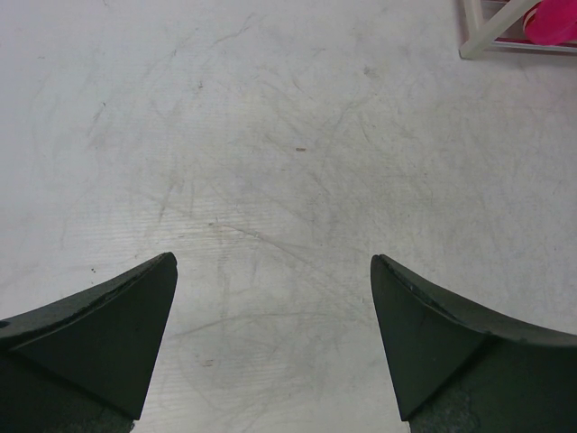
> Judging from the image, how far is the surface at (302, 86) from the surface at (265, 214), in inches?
5.9
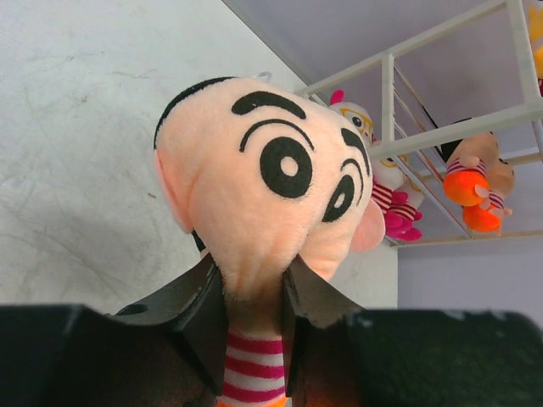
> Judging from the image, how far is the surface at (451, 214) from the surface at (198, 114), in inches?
25.5
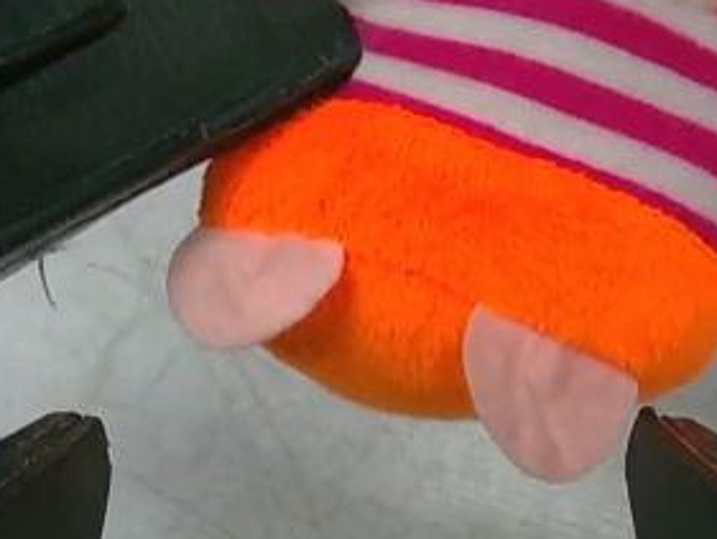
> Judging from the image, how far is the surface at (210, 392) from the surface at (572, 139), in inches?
12.0
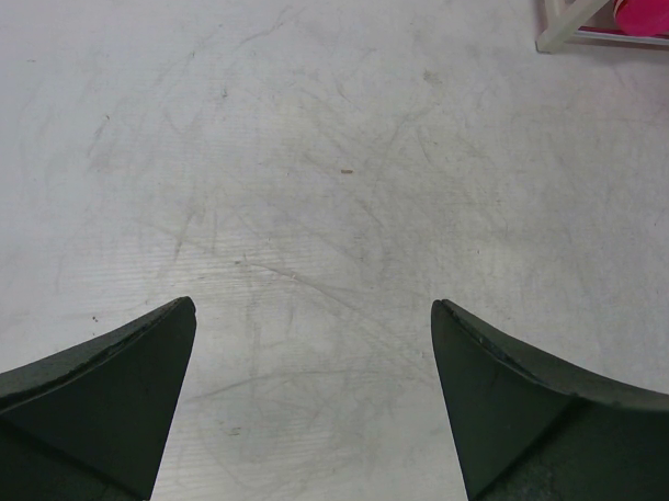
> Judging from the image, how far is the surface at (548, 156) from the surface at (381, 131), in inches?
6.8
